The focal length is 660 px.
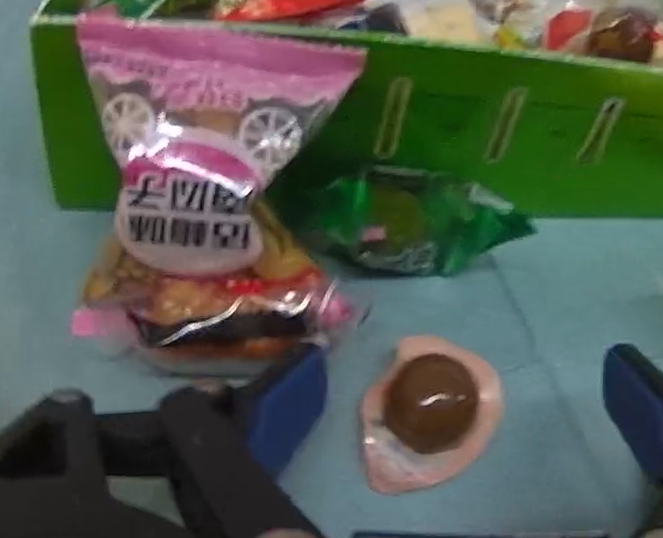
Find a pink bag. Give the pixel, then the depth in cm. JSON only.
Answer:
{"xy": [197, 158], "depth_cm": 15.6}

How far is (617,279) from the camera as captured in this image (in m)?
0.216

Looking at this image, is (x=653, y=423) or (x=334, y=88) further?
(x=334, y=88)

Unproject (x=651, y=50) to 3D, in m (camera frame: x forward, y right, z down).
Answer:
(0.224, 0.123, -0.085)

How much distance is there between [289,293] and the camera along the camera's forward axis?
0.569 ft

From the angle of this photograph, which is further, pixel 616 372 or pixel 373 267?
pixel 373 267

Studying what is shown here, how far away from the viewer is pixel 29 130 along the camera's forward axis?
0.775ft

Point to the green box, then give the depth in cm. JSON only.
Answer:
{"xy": [549, 158], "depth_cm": 21.2}

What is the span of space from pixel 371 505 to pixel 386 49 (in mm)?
121

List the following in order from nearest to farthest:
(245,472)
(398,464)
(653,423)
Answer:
(245,472) < (653,423) < (398,464)

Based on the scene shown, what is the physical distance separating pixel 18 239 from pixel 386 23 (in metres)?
0.150

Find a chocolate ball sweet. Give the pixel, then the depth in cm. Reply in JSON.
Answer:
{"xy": [432, 407], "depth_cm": 16.1}

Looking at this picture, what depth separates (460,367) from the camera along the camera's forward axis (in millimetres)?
169

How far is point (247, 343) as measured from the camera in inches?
6.56

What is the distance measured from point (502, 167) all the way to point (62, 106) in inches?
5.65

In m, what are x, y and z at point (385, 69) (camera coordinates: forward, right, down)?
(0.180, 0.014, -0.056)

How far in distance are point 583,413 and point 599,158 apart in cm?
9.2

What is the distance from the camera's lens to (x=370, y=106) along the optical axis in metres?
0.190

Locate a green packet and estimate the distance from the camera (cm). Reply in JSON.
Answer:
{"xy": [419, 218], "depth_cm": 19.1}

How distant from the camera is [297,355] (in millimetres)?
129

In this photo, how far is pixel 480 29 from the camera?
0.233m
